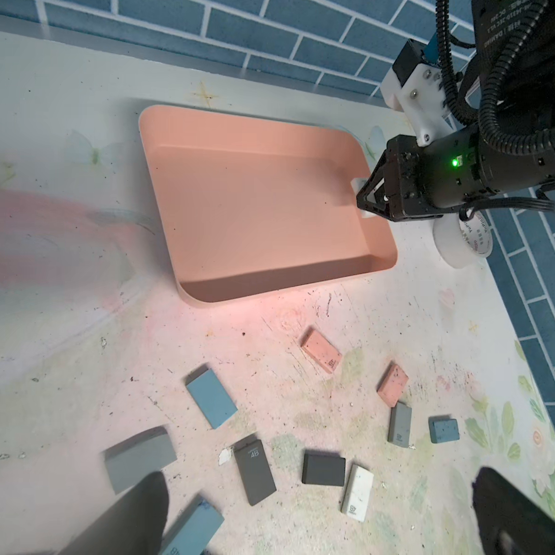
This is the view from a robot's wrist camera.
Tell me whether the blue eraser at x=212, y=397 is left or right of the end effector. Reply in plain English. Left, no doubt.
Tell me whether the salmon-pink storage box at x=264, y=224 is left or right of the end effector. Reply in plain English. Left, no doubt.
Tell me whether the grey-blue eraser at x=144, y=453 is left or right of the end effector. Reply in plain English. Left, no doubt.
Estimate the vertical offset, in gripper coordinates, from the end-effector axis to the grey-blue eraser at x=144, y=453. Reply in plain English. Move 4.8 inches down.
